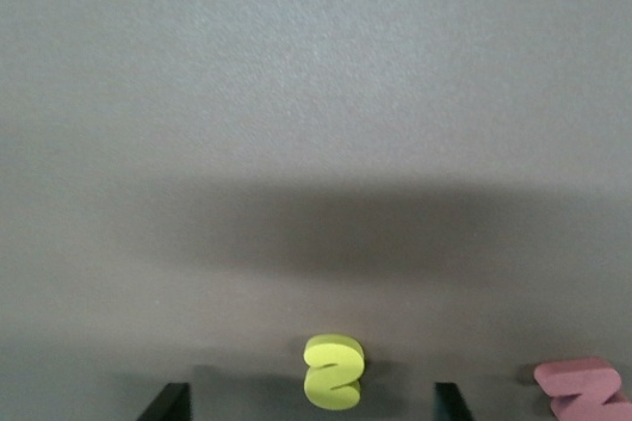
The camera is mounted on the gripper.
image from the wrist: is it up or down to get on the yellow s-shaped letter seen at (334, 372)
It may not be in the frame, in which case answer "absent".
up
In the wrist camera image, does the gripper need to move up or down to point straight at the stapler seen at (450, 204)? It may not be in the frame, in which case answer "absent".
absent
